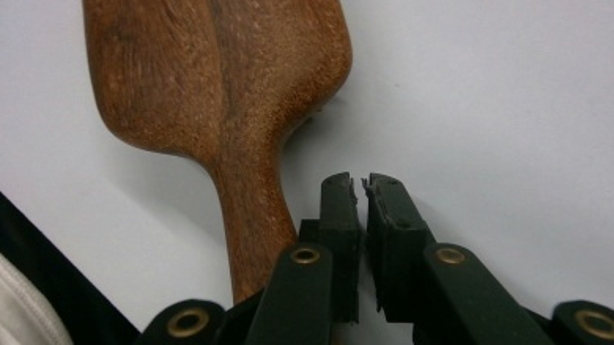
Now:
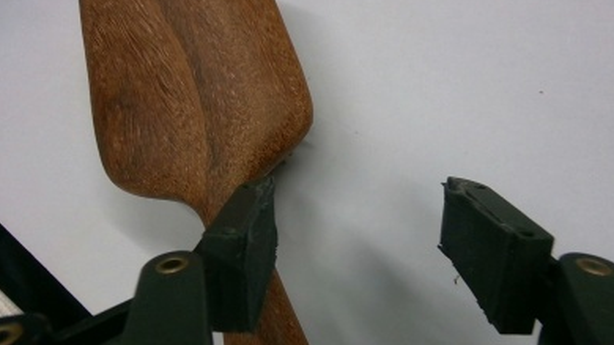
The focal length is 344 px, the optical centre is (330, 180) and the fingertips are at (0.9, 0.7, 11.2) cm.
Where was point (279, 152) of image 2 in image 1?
[310, 103]
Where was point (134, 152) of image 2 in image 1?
[134, 94]
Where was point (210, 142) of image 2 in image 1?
[226, 86]
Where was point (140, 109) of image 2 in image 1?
[142, 41]
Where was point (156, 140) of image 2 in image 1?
[161, 81]
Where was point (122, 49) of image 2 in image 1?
out of view
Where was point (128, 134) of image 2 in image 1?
[127, 72]
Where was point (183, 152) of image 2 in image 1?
[193, 96]
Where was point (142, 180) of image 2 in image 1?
[143, 129]
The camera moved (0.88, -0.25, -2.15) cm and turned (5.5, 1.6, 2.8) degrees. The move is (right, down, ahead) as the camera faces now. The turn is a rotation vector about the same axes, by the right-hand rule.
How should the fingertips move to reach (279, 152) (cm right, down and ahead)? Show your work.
Match in image 1: (310, 103)
Lens distortion: small
With the camera's turn undone = (310, 103) rotated by (-5.5, -1.6, -2.8) degrees = (298, 138)
Shift in x = 298 − 279 = 19 px
Pixels from centre = 298 − 330 = -32 px
Depth = (focal length × move right − pixels from centre × move ahead) ÷ shift = (344 × 0.88 − (-32) × (-2.15)) ÷ 19 = (302.72 − 68.8) ÷ 19 = 233.92 ÷ 19 = 12.3 cm
Right of the camera = (x − centre x) × depth ÷ focal length = (279 − 330) × 12.3 ÷ 344 = -1.8 cm
Down from the camera = (y − centre y) × depth ÷ focal length = (152 − 180) × 12.3 ÷ 344 = -1.0 cm
From the fingertips = (right, down, depth) − fingertips = (-1.8, -1.0, 12.3) − (0.9, 0.7, 11.2) = (-2.7, -1.7, 1.1) cm
Is that point where the fingertips would close? no
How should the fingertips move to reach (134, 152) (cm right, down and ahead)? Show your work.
Match in image 1: (134, 94)
Lens distortion: small
With the camera's turn undone = (134, 94) rotated by (-5.5, -1.6, -2.8) degrees = (122, 137)
Shift in y = 137 − 152 = -15 px
Pixels from centre = 137 − 180 = -43 px
Depth = (focal length × move down − pixels from centre × move ahead) ÷ shift = (344 × (-0.25) − (-43) × (-2.15)) ÷ (-15) = (-86 − 92.45) ÷ (-15) = -178.45 ÷ (-15) = 11.9 cm
Right of the camera = (x − centre x) × depth ÷ focal length = (134 − 330) × 11.9 ÷ 344 = -6.8 cm
Down from the camera = (y − centre y) × depth ÷ focal length = (152 − 180) × 11.9 ÷ 344 = -1.0 cm
From the fingertips = (right, down, depth) − fingertips = (-6.8, -1.0, 11.9) − (0.9, 0.7, 11.2) = (-7.7, -1.7, 0.7) cm
Is that point where the fingertips would close? no
